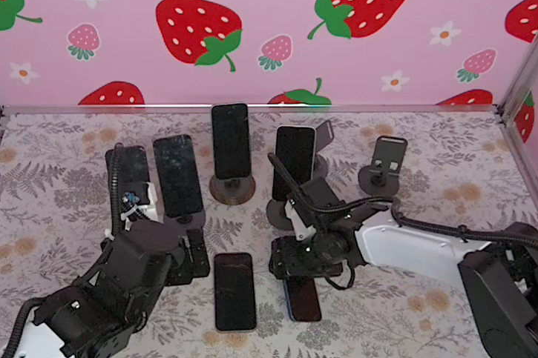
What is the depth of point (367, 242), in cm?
68.3
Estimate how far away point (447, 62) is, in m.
1.176
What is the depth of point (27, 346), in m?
0.518
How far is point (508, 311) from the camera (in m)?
0.504
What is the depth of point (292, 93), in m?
1.236
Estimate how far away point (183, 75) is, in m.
1.195
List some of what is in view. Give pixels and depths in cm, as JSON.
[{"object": "pink-edged black phone", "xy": [235, 298], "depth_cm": 93.6}, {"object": "tall black phone on wood", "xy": [231, 147], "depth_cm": 100.8}, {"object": "dark grey round stand", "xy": [381, 177], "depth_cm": 109.5}]
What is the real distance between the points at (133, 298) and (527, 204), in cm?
86.9
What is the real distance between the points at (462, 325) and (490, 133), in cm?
48.2
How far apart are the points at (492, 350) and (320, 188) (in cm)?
32.1
